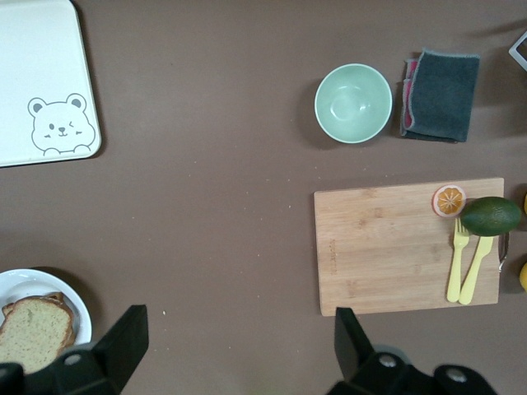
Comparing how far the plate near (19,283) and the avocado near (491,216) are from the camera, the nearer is the avocado.
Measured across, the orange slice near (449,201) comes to 5.7 centimetres.
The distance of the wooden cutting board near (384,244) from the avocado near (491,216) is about 16.9 centimetres.
